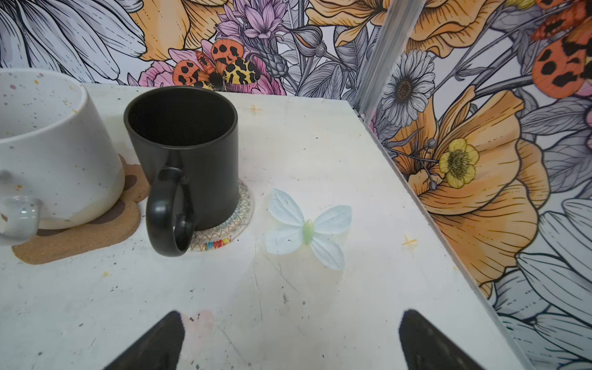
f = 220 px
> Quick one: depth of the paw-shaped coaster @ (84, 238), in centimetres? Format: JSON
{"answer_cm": 19.1}
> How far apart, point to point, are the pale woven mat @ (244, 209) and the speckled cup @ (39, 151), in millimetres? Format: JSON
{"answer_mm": 155}
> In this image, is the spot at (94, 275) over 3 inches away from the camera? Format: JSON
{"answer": true}
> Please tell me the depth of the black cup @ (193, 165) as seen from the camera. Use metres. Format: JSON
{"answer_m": 0.158}
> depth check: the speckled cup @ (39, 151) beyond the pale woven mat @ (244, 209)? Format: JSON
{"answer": false}
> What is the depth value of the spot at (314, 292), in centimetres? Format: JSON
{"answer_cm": 20.5}
